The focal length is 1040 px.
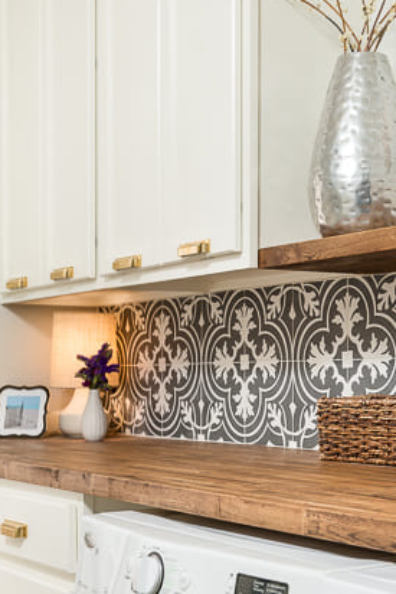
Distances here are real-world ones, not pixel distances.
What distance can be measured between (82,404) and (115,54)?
0.95 metres

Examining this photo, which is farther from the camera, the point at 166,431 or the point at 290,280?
the point at 166,431

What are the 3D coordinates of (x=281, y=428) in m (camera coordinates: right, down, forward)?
(0.20, 0.31, 2.41)

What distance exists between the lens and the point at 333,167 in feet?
6.34

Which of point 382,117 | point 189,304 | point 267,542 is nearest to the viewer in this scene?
point 267,542

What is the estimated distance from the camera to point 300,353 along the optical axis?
7.78 ft

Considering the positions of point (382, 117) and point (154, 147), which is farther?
point (154, 147)

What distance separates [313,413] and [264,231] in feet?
1.59

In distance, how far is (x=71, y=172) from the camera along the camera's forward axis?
271 centimetres

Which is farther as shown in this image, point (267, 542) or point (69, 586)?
point (69, 586)

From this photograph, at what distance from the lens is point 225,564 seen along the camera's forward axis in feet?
4.17

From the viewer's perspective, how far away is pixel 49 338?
127 inches

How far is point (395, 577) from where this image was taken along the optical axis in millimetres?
1048

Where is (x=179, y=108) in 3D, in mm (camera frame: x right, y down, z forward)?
(-38, -401, 2268)

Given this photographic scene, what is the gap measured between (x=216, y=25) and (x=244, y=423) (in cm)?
95

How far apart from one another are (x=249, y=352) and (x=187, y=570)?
1235 mm

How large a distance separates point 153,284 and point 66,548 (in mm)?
723

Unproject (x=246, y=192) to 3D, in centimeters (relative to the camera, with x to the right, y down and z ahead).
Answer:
(10, -20, 206)

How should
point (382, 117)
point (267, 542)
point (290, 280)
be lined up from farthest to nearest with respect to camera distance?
point (290, 280), point (382, 117), point (267, 542)

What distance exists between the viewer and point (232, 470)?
183 centimetres

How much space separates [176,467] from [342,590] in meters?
0.87

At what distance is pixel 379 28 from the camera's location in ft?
6.88

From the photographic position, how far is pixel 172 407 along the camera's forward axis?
2.85 m
